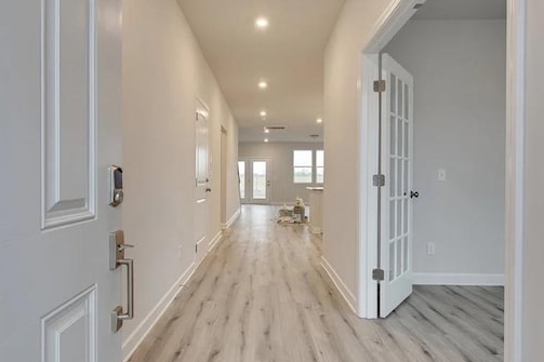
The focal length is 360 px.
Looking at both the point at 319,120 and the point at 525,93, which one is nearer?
the point at 525,93

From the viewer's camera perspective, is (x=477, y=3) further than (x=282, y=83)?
No

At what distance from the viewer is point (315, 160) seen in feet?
48.0

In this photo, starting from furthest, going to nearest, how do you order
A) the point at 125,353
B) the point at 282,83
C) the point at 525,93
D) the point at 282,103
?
the point at 282,103, the point at 282,83, the point at 125,353, the point at 525,93

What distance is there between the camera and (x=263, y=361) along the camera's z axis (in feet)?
6.58

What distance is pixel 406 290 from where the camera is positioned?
10.3 ft

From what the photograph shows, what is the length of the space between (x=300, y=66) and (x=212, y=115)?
147cm

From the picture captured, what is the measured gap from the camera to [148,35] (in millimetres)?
2447

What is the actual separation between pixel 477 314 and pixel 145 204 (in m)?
2.62

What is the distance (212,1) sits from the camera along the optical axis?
3246mm

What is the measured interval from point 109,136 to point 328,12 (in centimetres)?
315

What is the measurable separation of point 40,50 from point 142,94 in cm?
177

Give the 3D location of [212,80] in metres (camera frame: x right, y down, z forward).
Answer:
(-0.89, -1.49, 5.34)

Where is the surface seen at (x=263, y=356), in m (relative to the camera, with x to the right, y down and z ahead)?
(-0.05, 1.01, 2.07)

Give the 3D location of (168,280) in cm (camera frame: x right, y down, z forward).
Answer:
(-84, 81, 287)

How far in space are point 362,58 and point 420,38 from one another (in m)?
1.29

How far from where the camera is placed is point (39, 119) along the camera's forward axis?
1.95ft

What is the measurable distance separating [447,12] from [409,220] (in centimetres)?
200

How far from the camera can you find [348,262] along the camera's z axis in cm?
307

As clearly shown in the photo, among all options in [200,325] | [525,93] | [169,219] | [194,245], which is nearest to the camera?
[525,93]

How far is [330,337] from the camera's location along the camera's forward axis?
93.1 inches

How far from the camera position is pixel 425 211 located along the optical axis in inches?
143

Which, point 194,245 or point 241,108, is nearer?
point 194,245
